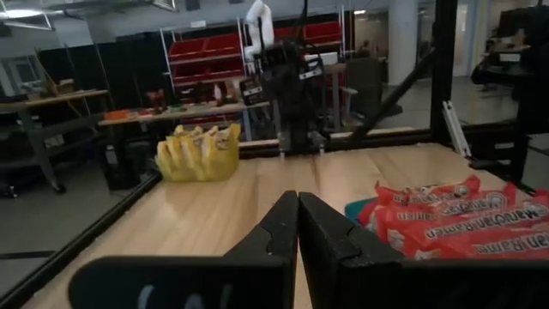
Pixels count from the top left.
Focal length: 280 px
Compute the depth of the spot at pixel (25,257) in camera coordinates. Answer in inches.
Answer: 84.7 in.
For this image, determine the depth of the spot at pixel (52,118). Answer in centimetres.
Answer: 368.0 cm.
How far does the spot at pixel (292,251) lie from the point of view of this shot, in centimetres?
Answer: 6.3 cm.
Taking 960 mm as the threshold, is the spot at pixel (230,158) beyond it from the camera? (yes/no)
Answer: No.
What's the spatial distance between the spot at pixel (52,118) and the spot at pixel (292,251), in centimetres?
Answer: 473.2 cm.
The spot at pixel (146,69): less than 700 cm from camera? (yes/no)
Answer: Yes.
